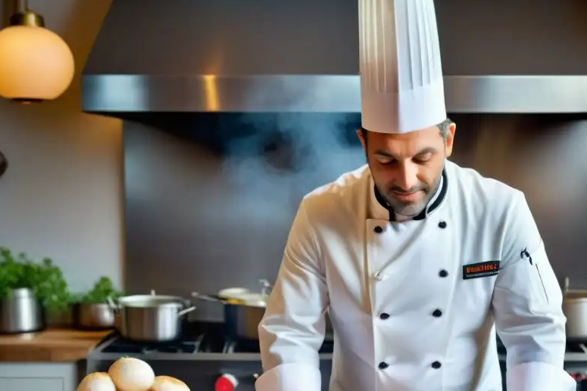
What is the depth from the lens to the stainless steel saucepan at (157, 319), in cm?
334.0
